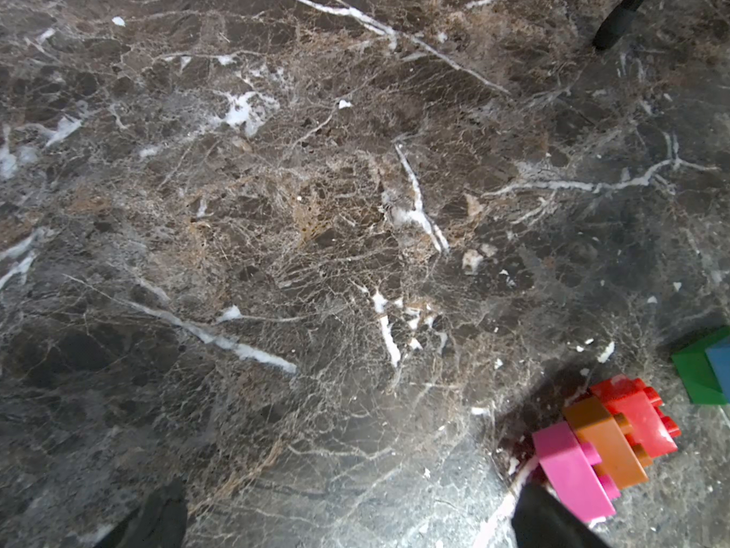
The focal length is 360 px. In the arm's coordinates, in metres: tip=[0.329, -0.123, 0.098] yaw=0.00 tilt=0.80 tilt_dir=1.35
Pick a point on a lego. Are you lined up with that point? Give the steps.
Lego: pixel (593, 422)
Where the gripper would land if lowered straight down: (304, 463)
Error right in the image ≈ 0.141 m
Error up in the image ≈ 0.016 m
Image right, in the arm's axes = (cos(yaw), sin(yaw)) = (cos(0.00), sin(0.00)) = (1.000, 0.000)
Image up, in the arm's axes = (-sin(yaw), cos(yaw)) = (0.000, 1.000)
Move = error right × image right + error up × image up = 0.141 × (1.000, 0.000) + 0.016 × (0.000, 1.000) = (0.141, 0.016) m
Goal = tip + move = (0.329, -0.123) + (0.141, 0.016) = (0.470, -0.107) m
Length of the move = √(0.141² + 0.016²) = 0.142 m
Lined up (within 0.02 m)? 0.142 ≥ 0.02, so no
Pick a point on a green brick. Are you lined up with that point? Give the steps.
Green brick: pixel (690, 360)
Where the gripper would land if lowered straight down: (304, 463)
Error right in the image ≈ 0.243 m
Error up in the image ≈ 0.050 m
Image right, in the arm's axes = (cos(yaw), sin(yaw)) = (cos(0.00), sin(0.00)) = (1.000, 0.000)
Image up, in the arm's axes = (-sin(yaw), cos(yaw)) = (0.000, 1.000)
Move = error right × image right + error up × image up = 0.243 × (1.000, 0.000) + 0.050 × (0.000, 1.000) = (0.243, 0.050) m
Goal = tip + move = (0.329, -0.123) + (0.243, 0.050) = (0.572, -0.073) m
Length of the move = √(0.243² + 0.050²) = 0.248 m
Lined up (within 0.02 m)? 0.248 ≥ 0.02, so no
